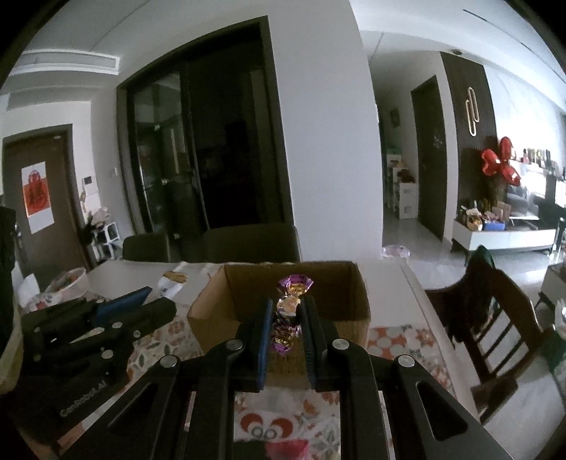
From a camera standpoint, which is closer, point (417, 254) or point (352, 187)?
point (352, 187)

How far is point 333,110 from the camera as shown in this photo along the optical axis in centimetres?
113.2

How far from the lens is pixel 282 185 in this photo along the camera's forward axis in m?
1.37

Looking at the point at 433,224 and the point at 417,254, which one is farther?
the point at 433,224

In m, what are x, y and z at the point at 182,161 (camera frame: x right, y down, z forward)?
(-0.843, -0.668, 1.542)

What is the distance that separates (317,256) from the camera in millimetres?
1528

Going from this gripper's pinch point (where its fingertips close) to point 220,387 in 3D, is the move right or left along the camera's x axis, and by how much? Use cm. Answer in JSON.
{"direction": "left", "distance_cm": 2.2}

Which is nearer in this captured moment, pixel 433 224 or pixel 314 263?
pixel 314 263

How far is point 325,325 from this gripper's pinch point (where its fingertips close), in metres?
0.04

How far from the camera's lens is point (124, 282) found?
2.241ft

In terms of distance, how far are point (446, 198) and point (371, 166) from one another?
163.2 centimetres

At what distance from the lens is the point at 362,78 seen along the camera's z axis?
1.00m

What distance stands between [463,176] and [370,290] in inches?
87.98

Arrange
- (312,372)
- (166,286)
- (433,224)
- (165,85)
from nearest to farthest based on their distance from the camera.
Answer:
1. (312,372)
2. (166,286)
3. (165,85)
4. (433,224)

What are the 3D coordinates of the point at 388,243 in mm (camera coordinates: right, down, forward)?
(1262, -1, 2484)

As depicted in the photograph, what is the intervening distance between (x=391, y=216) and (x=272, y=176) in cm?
267.7

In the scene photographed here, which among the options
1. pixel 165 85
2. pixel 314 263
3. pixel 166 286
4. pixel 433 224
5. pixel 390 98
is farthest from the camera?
pixel 390 98

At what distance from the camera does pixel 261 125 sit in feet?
4.54

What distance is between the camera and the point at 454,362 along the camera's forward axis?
25.1 centimetres

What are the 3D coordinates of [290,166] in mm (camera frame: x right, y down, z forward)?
(24, -482, 1313)

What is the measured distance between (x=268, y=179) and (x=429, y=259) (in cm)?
182.1

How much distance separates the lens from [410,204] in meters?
3.06

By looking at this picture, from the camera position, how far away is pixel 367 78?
1.00 metres

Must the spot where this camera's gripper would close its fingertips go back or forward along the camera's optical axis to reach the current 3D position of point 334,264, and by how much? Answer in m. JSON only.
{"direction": "forward", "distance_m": 0.220}

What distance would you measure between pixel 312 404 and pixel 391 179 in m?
3.85

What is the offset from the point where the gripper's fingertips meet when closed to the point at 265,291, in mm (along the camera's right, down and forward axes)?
(-39, 49, 257)

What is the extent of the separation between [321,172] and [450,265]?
5.471 ft
